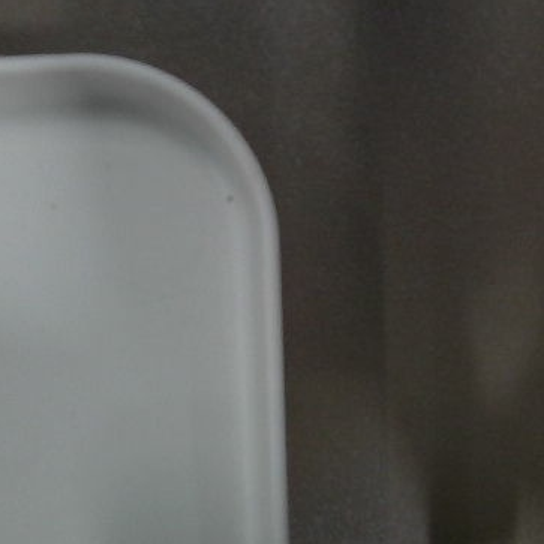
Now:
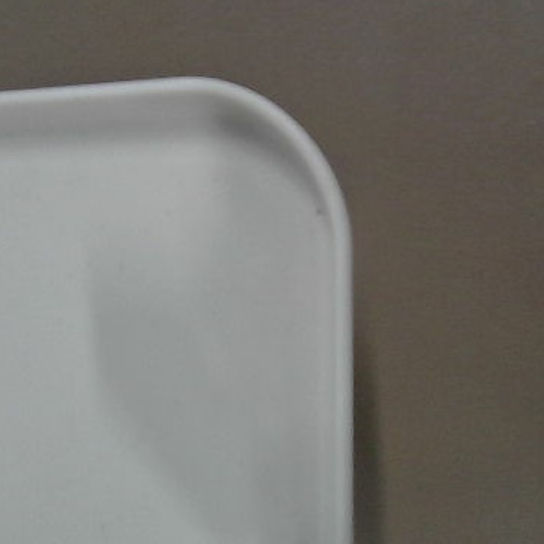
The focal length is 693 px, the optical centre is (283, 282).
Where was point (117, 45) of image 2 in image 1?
out of view
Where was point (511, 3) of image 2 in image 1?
out of view
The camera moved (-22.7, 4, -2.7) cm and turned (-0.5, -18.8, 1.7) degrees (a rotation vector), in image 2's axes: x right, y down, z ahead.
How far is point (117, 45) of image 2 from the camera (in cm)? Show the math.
Match in image 1: out of view, so can't triangulate
Depth ≈ 26.6 cm
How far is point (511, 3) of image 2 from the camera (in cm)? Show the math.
Match in image 1: out of view, so can't triangulate
Depth ≈ 22.2 cm
